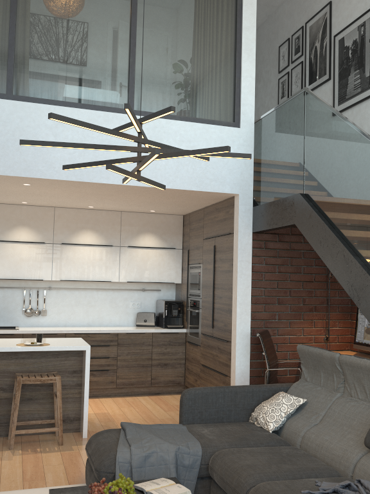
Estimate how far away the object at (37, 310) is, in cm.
745.6
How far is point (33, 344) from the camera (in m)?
5.31
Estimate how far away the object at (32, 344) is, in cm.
535.3
